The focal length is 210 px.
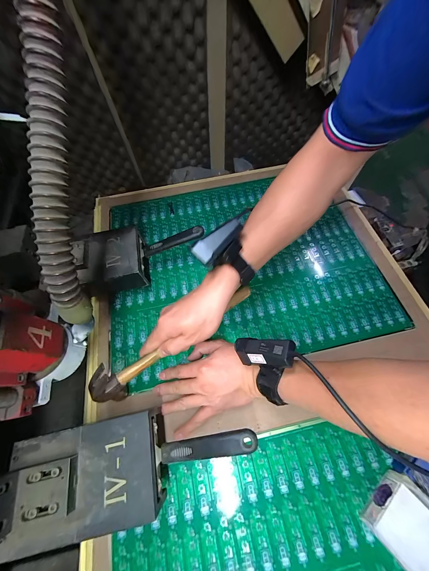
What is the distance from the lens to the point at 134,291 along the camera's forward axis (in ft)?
1.388

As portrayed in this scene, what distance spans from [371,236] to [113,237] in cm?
55.5

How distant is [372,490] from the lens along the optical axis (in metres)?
0.285

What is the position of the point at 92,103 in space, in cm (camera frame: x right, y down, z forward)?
(-32.9, -49.0, 55.6)

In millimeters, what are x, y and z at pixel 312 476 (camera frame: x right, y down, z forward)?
(139, 272, 295)

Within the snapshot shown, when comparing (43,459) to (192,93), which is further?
(192,93)

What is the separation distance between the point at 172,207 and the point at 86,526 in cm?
54.4

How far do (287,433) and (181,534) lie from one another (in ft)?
0.631

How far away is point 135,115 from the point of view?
23.79 inches

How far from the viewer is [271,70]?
572 millimetres

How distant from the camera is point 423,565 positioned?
0.251 metres

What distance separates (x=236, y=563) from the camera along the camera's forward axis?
10.21 inches

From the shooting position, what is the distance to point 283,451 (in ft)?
1.006

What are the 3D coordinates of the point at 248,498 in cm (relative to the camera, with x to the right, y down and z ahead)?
(4.7, 29.6, 28.7)

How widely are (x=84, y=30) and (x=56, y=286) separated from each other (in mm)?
584

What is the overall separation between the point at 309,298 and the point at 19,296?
0.459 metres

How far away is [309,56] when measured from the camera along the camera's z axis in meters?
0.394

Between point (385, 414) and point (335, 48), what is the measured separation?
2.007ft

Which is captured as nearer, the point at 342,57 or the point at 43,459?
the point at 43,459

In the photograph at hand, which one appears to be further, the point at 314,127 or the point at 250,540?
the point at 314,127

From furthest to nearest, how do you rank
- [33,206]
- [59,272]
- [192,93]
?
[192,93]
[59,272]
[33,206]

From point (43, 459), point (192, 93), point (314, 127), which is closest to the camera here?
point (43, 459)

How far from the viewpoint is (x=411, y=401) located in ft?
0.535
